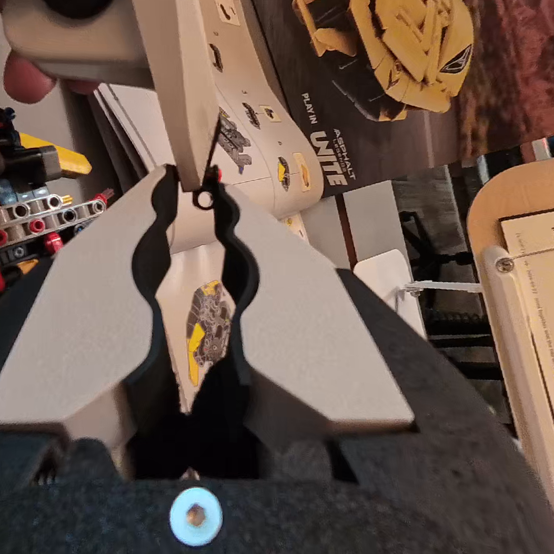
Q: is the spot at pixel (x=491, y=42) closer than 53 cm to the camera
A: Yes.
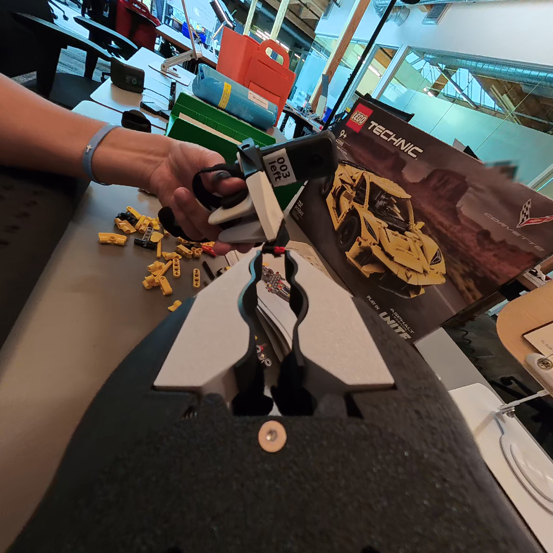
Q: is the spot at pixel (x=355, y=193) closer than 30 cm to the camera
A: No.
